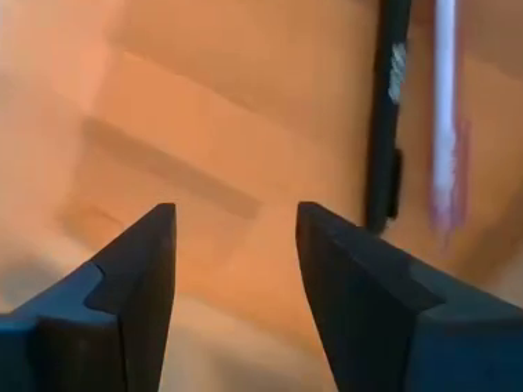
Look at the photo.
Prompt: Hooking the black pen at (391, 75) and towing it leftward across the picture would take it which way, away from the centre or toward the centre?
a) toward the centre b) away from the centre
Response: a

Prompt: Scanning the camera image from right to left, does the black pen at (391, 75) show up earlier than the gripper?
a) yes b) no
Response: a

